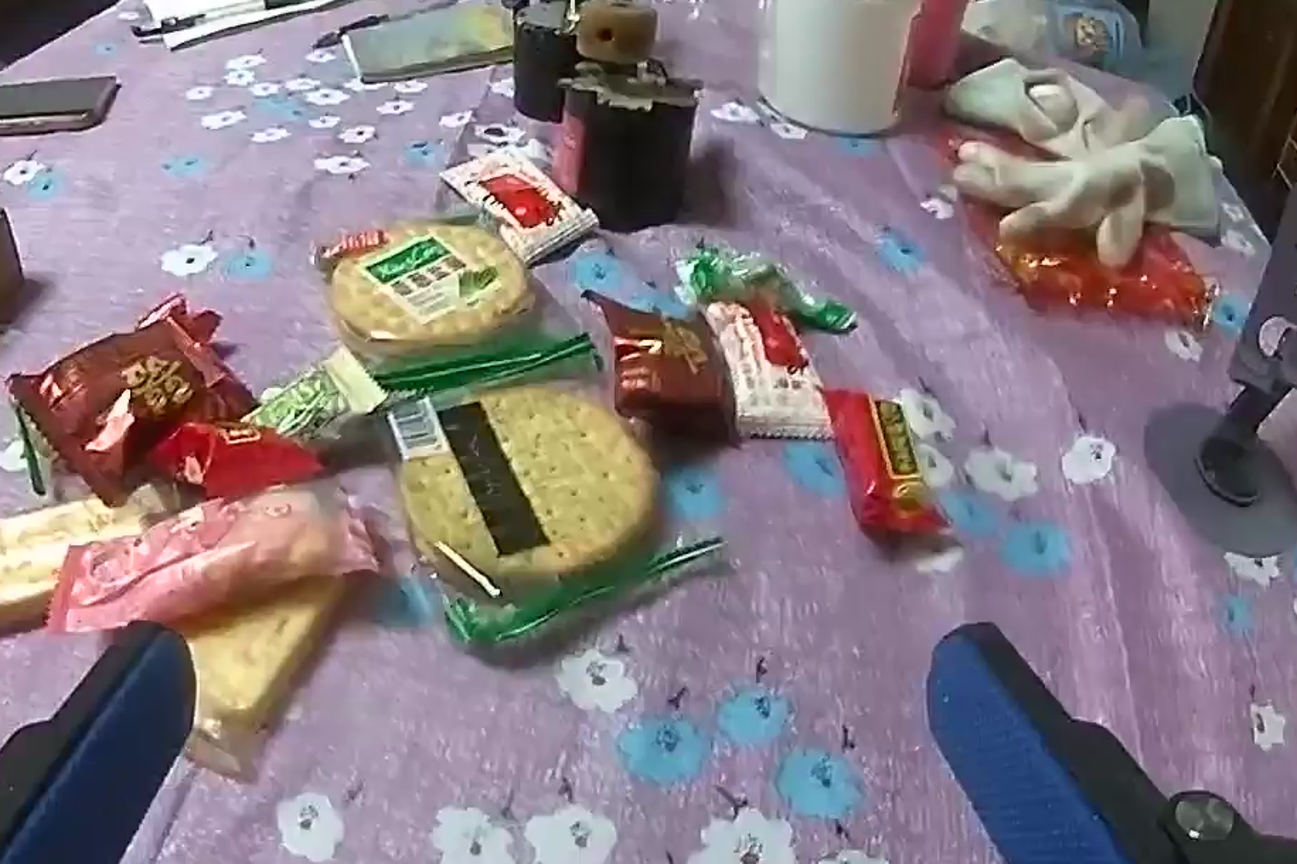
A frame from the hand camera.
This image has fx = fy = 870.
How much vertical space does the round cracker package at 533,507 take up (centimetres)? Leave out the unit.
1.6
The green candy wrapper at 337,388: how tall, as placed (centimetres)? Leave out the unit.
1.9
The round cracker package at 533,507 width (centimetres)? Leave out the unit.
7.4
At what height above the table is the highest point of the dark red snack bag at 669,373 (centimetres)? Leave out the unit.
2.4
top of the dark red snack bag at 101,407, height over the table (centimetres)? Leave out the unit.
2.7
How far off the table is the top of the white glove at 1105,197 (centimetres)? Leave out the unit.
5.0
